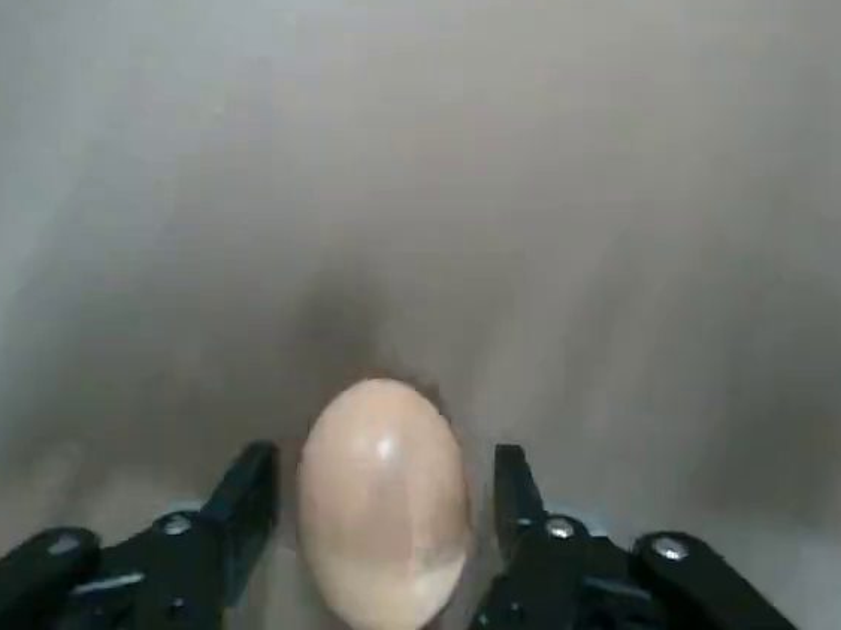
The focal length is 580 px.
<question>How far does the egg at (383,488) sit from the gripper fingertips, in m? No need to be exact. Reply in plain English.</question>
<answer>Estimated at 0.04 metres.</answer>
